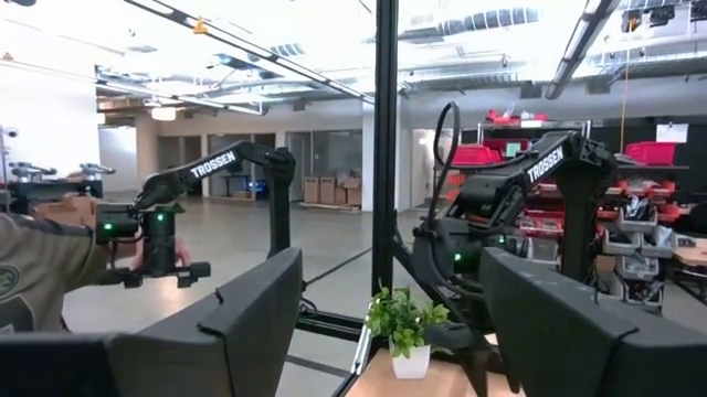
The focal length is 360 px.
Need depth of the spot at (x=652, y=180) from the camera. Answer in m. 1.894 m
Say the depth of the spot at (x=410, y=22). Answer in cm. 360.4 cm
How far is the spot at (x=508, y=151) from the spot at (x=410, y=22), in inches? 74.0 in
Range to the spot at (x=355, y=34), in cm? 406.7 cm
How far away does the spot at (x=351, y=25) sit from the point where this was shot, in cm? 385.7 cm
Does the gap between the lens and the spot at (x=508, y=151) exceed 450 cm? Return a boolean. false
